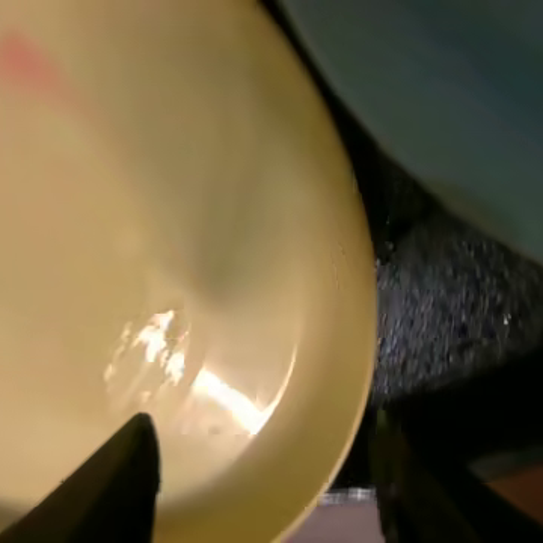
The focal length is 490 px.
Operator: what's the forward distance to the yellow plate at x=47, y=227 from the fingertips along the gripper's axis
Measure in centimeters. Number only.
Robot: 3.5
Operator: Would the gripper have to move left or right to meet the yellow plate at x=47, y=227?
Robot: left
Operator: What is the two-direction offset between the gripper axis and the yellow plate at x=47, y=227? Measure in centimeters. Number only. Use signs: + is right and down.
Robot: (-4.8, -3.3)
